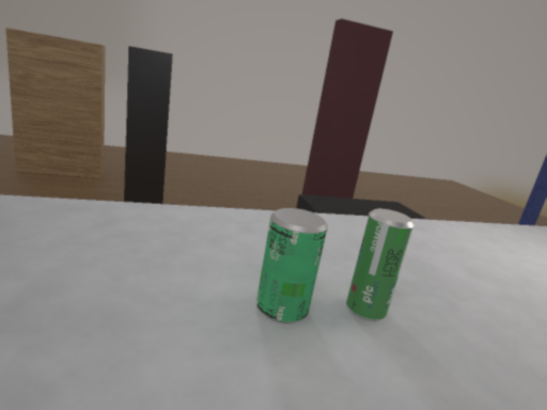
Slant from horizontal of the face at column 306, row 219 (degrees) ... 0 degrees
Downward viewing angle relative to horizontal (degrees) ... 18 degrees
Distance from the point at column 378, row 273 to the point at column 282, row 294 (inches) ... 5 inches
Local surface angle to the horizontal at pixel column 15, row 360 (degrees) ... 0 degrees
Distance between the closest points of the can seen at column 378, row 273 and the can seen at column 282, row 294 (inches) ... 2 inches
